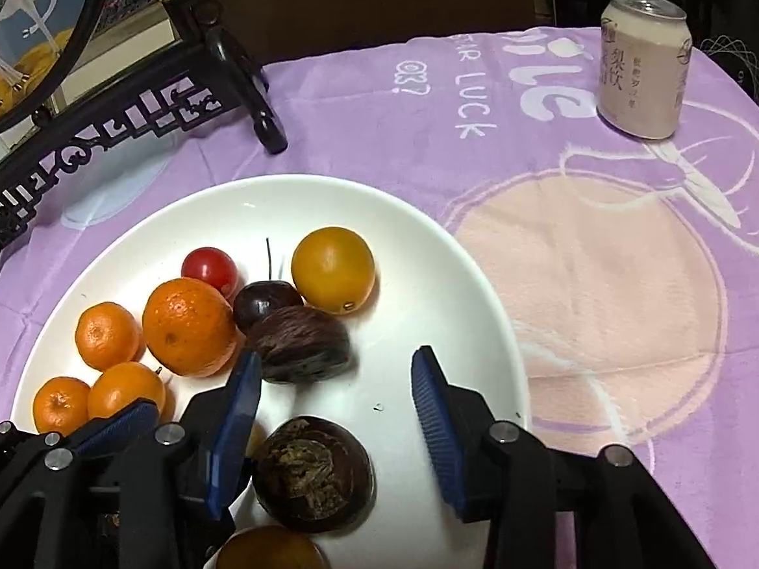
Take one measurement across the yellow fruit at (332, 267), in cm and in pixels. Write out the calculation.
Real size ≈ 3.6 cm
Edge pixels: (294, 252), (373, 285)
Apparent size = √((373 − 294)² + (285 − 252)²) = 86 px
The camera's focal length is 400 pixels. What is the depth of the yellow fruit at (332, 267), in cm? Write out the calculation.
Depth = focal length × real size ÷ apparent size = 400 × 3.6 ÷ 86 = 16.7 cm
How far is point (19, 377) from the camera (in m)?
0.222
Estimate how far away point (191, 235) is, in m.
0.223
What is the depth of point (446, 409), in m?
0.089
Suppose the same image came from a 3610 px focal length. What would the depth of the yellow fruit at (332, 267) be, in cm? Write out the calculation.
Depth = focal length × real size ÷ apparent size = 3610 × 3.6 ÷ 86 = 151.1 cm
